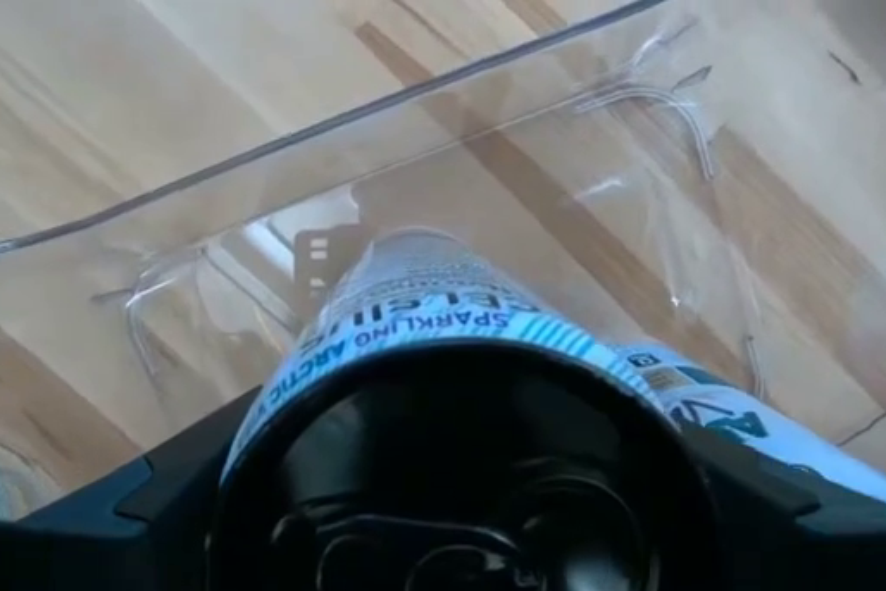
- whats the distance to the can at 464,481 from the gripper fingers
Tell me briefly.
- 4.7 cm.
